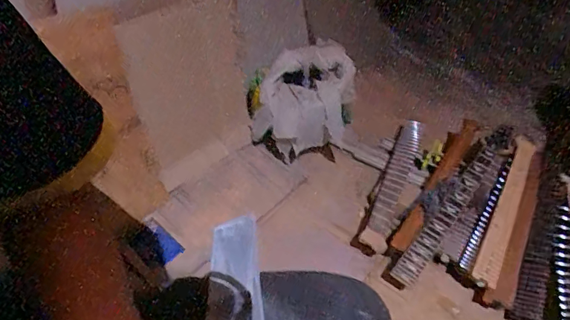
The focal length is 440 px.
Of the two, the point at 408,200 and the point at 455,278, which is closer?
the point at 455,278

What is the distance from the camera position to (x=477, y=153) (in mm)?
1203

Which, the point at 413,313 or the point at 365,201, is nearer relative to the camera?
the point at 413,313

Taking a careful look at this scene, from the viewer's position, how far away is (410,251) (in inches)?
39.96

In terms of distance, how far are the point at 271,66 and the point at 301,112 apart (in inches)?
7.03

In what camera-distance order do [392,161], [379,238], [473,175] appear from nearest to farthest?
[379,238], [473,175], [392,161]

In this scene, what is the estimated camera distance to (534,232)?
1.067m

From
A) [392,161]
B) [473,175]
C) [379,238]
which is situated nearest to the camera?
[379,238]

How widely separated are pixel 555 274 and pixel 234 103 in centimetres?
96.4

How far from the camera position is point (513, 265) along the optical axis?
1.031 meters

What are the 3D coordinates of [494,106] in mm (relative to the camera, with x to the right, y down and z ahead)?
(618, -158, 1291)

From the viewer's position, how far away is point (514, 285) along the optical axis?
3.298ft

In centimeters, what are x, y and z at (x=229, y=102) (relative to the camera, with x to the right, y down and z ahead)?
(-17.1, -17.9, 136.2)

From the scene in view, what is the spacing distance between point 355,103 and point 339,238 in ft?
1.456

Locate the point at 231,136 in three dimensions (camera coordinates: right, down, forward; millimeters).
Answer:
(-167, -75, 1371)

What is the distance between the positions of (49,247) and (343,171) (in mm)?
991

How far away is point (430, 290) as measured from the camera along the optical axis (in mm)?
1069

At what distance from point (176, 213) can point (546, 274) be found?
920mm

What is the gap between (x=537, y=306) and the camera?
0.968m

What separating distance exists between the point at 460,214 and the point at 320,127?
16.80 inches

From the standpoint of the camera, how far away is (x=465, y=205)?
3.629ft

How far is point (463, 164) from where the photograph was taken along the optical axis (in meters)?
1.208

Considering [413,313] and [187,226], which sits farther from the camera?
[187,226]
